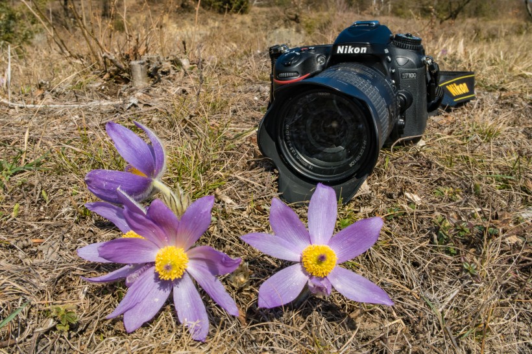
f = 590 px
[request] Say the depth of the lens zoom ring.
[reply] ~16.7 in
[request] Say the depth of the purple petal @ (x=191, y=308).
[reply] ~13.1 in
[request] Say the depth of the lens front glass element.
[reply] ~17.7 in
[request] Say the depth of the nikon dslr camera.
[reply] ~16.9 in
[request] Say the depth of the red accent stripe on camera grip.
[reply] ~19.1 in
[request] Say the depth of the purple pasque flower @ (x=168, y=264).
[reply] ~12.8 in
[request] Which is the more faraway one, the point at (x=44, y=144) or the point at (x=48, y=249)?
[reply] the point at (x=44, y=144)
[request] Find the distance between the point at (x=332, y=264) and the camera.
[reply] ~13.3 in
